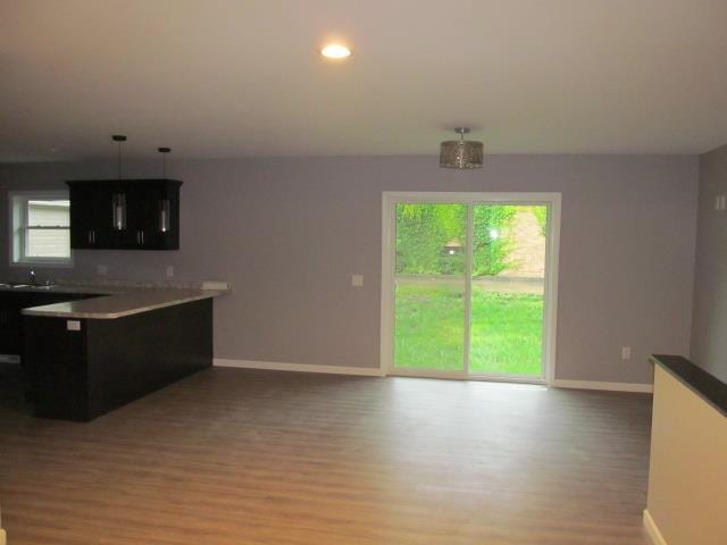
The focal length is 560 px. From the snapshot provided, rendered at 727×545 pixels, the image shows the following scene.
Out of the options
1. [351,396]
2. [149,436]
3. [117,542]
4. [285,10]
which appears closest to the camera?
[285,10]

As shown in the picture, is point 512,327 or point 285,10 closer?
point 285,10

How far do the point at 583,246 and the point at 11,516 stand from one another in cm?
499

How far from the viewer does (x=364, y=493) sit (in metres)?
3.20

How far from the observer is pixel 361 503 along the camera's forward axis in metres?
3.08

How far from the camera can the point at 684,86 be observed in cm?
294

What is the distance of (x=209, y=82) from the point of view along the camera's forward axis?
9.99 ft

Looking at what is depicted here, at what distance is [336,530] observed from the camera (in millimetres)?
2789

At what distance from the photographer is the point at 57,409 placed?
4359 millimetres

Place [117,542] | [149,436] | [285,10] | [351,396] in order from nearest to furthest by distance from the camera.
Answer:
[285,10] < [117,542] < [149,436] < [351,396]

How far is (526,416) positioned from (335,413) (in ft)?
5.25

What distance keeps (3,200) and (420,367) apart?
17.9ft

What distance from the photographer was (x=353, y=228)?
19.3ft

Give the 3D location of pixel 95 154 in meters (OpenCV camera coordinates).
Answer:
(-2.91, -1.28, 6.04)

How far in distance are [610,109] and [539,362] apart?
10.0 feet

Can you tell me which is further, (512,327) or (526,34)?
(512,327)

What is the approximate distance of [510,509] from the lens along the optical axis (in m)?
3.05

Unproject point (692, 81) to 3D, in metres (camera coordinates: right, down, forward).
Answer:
(1.68, -0.98, 2.84)

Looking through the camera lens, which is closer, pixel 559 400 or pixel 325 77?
pixel 325 77

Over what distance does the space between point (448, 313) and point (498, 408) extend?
130 cm

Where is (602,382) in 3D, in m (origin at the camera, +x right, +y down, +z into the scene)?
(2.38, 1.09, 5.53)

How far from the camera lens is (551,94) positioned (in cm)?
316

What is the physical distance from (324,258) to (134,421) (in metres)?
2.50
